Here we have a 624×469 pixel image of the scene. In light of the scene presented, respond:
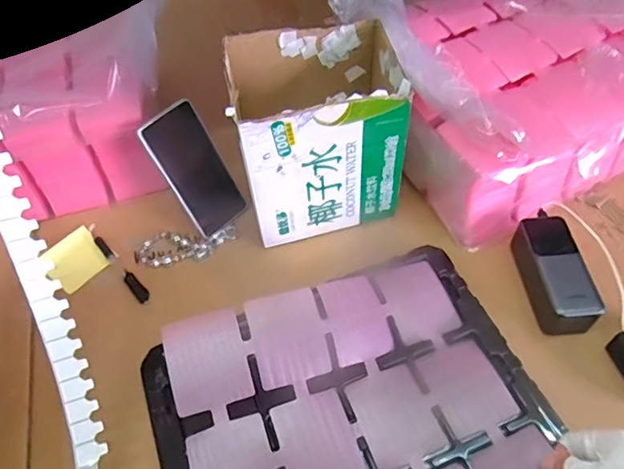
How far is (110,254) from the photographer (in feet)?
2.112

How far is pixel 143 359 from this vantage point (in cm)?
55.0

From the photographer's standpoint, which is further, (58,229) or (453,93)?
(58,229)

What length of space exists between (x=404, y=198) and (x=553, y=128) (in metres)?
0.196

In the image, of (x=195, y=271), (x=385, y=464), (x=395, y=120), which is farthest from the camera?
(x=195, y=271)

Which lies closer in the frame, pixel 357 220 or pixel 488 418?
pixel 488 418

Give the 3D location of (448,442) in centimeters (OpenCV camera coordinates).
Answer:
(13.2, 20.0, 48.1)

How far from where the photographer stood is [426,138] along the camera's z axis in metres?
0.604

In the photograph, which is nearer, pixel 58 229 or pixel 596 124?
pixel 596 124

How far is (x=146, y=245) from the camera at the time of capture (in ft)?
2.128

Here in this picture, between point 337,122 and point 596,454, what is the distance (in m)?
0.378

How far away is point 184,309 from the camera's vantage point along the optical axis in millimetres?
598

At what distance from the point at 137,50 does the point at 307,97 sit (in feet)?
0.689

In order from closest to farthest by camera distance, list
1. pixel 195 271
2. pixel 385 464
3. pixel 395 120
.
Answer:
pixel 385 464, pixel 395 120, pixel 195 271

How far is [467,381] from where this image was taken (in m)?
0.517

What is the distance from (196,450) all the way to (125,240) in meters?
0.315

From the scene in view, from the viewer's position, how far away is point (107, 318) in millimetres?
577

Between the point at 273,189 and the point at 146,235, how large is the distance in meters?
0.209

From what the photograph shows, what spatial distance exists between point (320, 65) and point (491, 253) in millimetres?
315

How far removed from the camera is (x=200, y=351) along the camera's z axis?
18.70 inches

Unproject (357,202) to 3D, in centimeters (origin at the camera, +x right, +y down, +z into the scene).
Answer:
(5.6, -3.9, 61.7)

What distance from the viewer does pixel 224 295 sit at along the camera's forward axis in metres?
0.614

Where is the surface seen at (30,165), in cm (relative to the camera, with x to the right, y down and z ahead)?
(-34.4, -8.4, 60.9)
